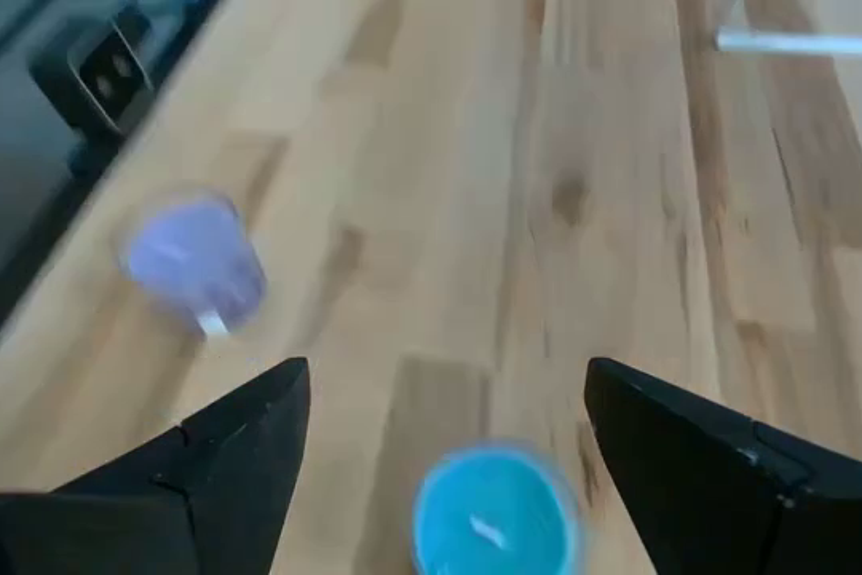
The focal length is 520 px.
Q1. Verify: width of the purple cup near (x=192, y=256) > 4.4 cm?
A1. Yes

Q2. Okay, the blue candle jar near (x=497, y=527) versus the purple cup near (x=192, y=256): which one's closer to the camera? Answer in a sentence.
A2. Depth-wise, of the blue candle jar near (x=497, y=527) and the purple cup near (x=192, y=256), the nearer is the blue candle jar.

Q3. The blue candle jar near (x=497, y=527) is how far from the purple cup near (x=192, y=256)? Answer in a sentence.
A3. The distance from the purple cup near (x=192, y=256) to the blue candle jar near (x=497, y=527) is 156 mm.

